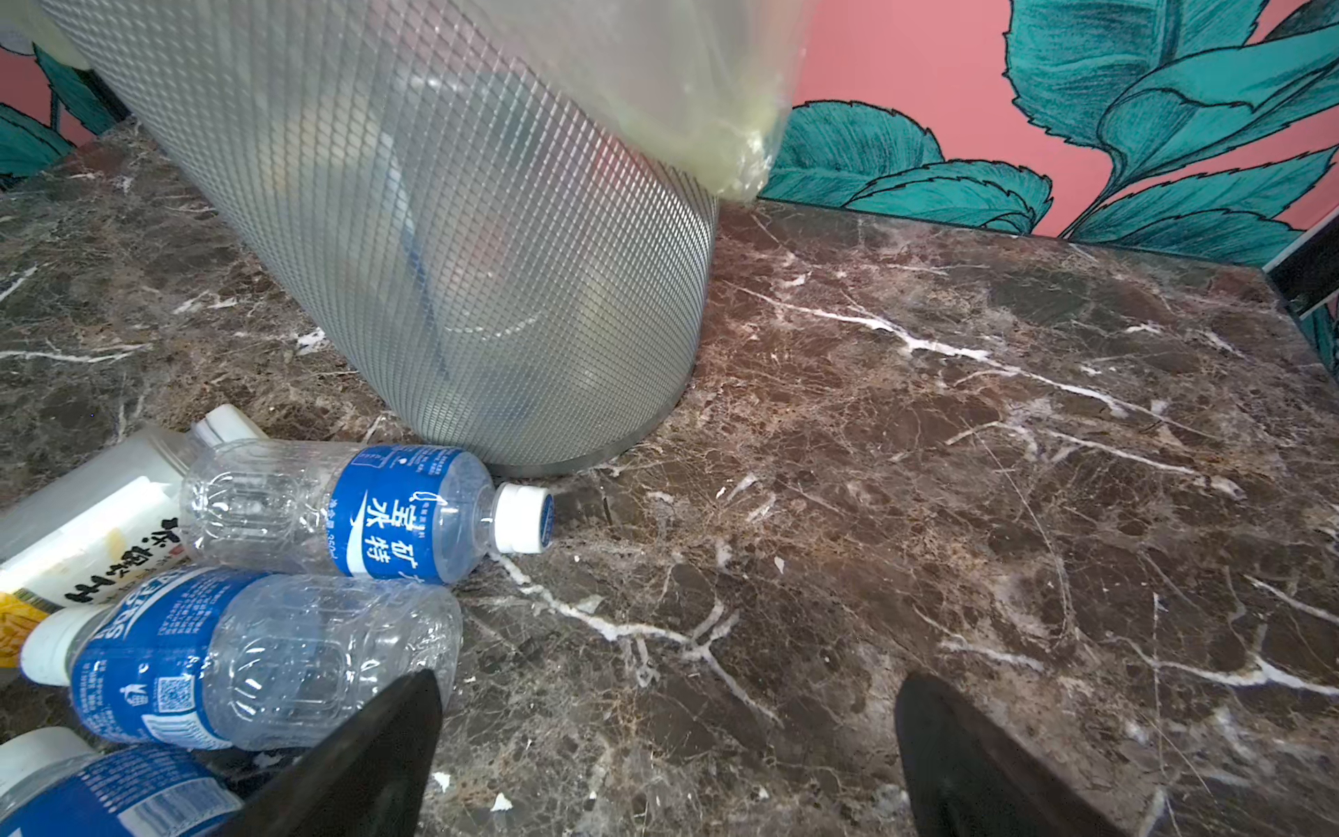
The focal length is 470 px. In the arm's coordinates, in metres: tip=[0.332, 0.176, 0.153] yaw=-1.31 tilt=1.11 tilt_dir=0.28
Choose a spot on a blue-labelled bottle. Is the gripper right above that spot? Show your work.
Blue-labelled bottle: at (141, 792)
Where the gripper would land: (666, 758)
Gap right in the picture ≈ -0.181 m
Gap up in the picture ≈ -0.012 m
Picture right, in the arm's axes = (cos(yaw), sin(yaw)) = (cos(-1.31), sin(-1.31)) = (0.258, -0.966)
Picture up, in the arm's axes = (-sin(yaw), cos(yaw)) = (0.966, 0.258)
Move = gap right × picture right + gap up × picture up = -0.181 × (0.258, -0.966) + (-0.012) × (0.966, 0.258) = (-0.058, 0.172) m
Target = tip + move = (0.332, 0.176) + (-0.058, 0.172) = (0.274, 0.348) m
Distance to move = √((-0.058)² + 0.172²) = 0.182 m
Lined up (within 0.02 m)? 0.182 ≥ 0.02, so no
